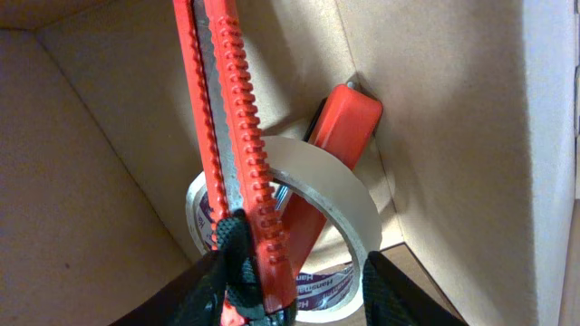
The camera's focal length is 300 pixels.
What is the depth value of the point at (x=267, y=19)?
It's 133 mm away.

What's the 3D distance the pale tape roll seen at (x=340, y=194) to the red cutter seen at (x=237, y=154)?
About 37 mm, straight-line.

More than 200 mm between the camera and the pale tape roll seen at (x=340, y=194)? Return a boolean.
false

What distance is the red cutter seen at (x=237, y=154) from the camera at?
It's roughly 87 mm from the lens.

